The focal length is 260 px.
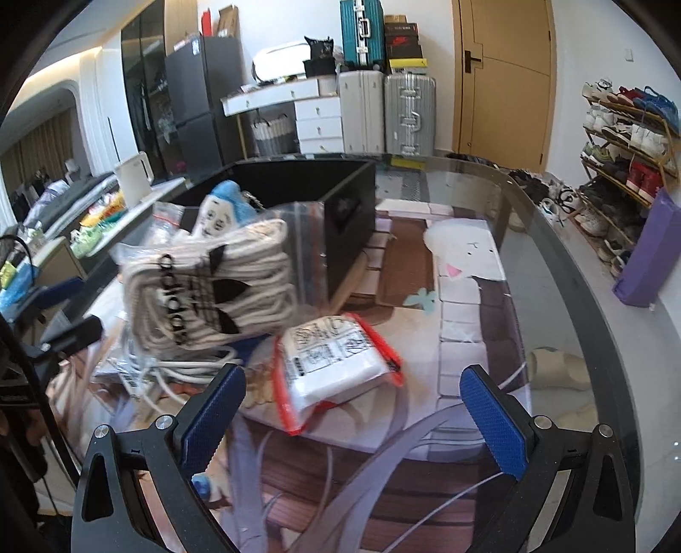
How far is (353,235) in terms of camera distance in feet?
0.678

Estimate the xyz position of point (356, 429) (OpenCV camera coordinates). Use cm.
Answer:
(0.1, 7.1, 12.4)

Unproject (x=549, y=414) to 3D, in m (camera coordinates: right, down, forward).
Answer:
(0.120, 0.073, 0.114)

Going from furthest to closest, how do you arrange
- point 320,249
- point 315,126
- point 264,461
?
1. point 315,126
2. point 320,249
3. point 264,461

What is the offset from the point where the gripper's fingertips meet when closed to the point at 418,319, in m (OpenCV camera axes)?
(0.044, -0.019, 0.047)

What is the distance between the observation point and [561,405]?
0.116m

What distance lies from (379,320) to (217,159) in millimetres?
2403

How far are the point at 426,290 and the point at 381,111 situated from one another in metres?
1.777

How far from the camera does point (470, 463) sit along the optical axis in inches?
4.08

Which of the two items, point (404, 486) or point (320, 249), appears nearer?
point (404, 486)

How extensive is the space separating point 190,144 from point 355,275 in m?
2.578

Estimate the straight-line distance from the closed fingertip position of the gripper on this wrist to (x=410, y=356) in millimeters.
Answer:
43

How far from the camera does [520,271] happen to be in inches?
8.33

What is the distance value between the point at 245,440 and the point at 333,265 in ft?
0.416

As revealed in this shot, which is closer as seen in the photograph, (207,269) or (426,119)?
(207,269)

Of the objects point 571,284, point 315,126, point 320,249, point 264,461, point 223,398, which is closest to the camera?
point 223,398

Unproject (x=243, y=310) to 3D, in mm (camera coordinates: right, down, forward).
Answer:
(-57, 8, 126)

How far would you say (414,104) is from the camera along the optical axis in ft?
4.441

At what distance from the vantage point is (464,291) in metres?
0.193

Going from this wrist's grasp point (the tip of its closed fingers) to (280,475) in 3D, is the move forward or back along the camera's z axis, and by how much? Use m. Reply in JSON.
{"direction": "back", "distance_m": 0.024}

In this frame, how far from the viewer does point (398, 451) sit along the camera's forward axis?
113mm

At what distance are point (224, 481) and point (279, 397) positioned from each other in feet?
0.194

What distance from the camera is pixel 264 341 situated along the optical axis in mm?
167

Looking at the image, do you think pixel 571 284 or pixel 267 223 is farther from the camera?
pixel 571 284

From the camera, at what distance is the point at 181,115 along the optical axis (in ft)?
5.120

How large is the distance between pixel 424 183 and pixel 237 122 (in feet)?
7.408

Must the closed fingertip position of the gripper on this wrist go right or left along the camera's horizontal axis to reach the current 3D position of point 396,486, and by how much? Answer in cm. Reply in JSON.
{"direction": "right", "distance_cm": 2.0}
